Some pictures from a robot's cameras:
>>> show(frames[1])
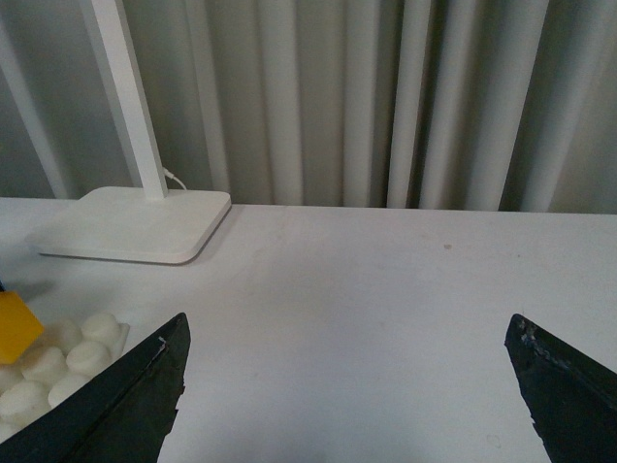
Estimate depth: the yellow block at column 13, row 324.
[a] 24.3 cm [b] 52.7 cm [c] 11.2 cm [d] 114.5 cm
a
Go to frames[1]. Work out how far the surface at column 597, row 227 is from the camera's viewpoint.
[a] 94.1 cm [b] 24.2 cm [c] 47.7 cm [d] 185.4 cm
c
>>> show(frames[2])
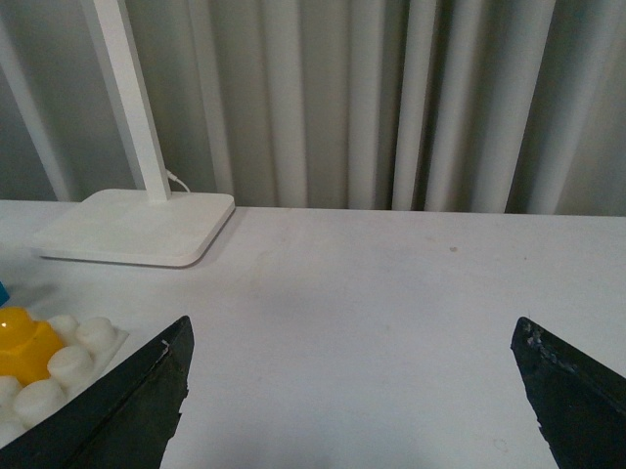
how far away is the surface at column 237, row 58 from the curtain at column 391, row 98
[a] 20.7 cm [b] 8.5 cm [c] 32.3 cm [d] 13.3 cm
a
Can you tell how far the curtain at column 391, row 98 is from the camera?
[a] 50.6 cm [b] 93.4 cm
a
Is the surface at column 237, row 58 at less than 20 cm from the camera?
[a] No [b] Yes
a
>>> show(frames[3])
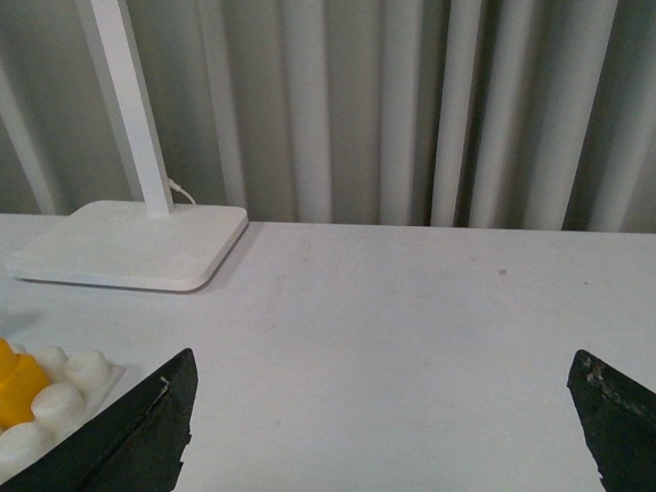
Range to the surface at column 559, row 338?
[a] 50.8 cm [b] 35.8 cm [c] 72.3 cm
b
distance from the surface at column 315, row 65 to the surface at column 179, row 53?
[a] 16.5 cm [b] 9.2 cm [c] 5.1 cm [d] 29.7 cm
a
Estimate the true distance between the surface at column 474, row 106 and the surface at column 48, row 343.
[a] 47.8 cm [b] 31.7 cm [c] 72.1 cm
a
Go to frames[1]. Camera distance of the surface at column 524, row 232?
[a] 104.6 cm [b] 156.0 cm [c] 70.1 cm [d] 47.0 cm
d
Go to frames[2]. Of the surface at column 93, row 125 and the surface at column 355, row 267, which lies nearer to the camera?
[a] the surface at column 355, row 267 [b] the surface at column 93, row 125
a
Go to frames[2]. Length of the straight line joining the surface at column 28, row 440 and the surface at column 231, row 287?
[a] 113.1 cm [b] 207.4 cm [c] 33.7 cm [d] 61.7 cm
c
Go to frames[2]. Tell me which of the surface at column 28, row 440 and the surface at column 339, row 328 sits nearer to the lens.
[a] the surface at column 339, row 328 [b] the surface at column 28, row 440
b
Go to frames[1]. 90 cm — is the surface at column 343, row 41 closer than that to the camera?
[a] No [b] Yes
b
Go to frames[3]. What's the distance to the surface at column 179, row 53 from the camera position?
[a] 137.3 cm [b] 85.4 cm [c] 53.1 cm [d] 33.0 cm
c
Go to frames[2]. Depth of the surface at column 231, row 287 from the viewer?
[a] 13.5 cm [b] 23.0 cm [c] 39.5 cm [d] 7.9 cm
c
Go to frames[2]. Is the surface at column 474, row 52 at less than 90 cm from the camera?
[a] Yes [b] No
a
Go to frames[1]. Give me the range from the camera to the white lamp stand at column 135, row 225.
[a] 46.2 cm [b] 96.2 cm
a
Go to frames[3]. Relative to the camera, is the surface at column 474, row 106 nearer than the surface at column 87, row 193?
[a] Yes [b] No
a
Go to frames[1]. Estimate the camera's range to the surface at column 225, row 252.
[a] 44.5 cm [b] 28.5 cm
a
